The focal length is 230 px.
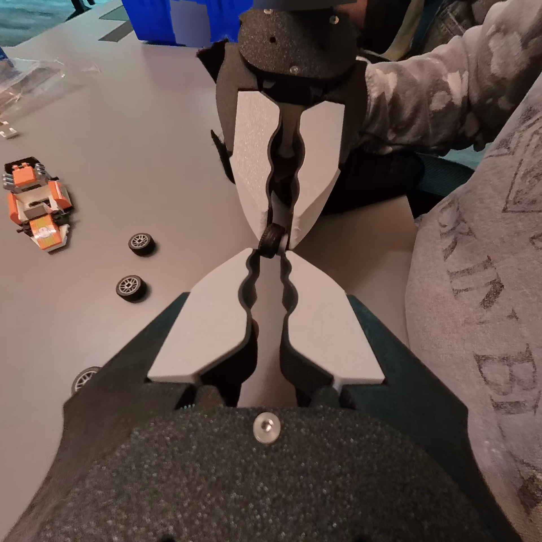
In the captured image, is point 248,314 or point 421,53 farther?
point 421,53

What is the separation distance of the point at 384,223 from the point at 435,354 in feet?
0.459

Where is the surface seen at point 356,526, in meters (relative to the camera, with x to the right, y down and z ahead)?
(0.014, 0.042, 0.037)

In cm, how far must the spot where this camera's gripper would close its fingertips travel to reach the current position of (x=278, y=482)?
11.3

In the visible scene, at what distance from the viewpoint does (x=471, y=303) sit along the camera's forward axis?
14.9 centimetres

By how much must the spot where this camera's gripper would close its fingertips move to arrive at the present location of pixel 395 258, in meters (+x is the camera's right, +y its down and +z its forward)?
(0.122, -0.003, 0.078)

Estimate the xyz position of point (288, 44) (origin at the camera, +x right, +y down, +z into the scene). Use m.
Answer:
(0.011, -0.137, 0.137)

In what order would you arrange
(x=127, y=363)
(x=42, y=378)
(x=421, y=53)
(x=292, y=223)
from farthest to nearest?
(x=421, y=53) > (x=42, y=378) > (x=292, y=223) > (x=127, y=363)

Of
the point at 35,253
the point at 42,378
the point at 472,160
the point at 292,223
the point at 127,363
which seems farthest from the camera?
the point at 472,160

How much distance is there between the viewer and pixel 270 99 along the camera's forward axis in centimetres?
13.8

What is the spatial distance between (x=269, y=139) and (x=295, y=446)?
0.475 ft

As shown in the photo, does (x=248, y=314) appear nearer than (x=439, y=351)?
Yes

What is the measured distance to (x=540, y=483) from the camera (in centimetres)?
10.0

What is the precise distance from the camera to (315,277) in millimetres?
105

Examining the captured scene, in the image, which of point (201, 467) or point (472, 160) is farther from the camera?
point (472, 160)

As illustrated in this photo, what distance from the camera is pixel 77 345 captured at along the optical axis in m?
0.171

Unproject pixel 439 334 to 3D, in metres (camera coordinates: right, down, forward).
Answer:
(0.116, 0.044, 0.156)

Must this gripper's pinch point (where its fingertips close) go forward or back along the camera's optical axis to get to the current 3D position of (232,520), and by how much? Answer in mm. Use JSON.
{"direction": "back", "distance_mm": 106}

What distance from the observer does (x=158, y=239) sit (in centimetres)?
22.5

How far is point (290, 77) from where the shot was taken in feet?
0.452

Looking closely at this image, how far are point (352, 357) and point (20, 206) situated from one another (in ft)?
1.070

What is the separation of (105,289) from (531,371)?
0.287 meters

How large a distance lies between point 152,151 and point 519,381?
1.310 ft

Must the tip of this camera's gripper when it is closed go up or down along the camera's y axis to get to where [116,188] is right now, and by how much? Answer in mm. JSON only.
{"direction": "up", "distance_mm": 86}

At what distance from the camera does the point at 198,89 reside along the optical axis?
396mm

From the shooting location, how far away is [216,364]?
6.6cm

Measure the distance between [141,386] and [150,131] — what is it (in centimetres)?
37.6
